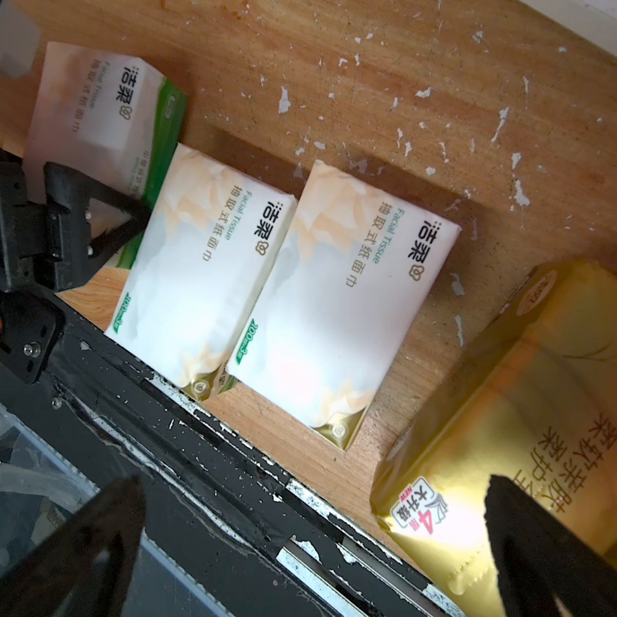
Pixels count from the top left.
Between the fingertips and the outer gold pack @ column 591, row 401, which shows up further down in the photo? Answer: The fingertips.
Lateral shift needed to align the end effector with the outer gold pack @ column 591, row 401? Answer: Right by 4.4 inches.
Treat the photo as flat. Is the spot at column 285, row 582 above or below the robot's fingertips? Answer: Below.
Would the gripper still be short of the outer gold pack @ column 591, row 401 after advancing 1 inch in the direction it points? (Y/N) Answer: Y.
